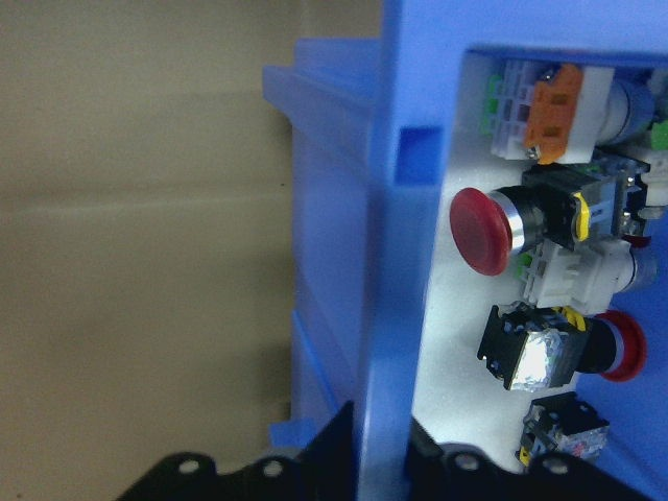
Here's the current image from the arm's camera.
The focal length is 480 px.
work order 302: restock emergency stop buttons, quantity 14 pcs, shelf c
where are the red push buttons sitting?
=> in the blue bin
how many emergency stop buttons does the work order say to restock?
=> 14 pcs
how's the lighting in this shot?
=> fairly dim
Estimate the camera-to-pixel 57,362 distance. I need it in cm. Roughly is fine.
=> 28 centimeters
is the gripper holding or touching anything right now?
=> it looks to be at the wall of the blue bin, with a jaw on either side of it.
